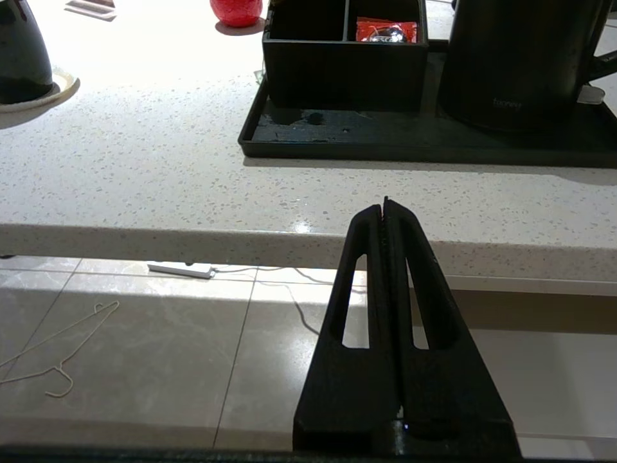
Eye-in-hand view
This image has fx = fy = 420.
Q1. closest to cam between the spot at column 509, row 69 and the spot at column 34, row 391?
A1. I'd say the spot at column 509, row 69.

Q2. closest to cam between the spot at column 583, row 67 and the spot at column 9, row 83?
A2. I'd say the spot at column 583, row 67.

Q3. please estimate depth for the spot at column 265, row 148
Report lengths in cm.
A3. 35.5 cm.

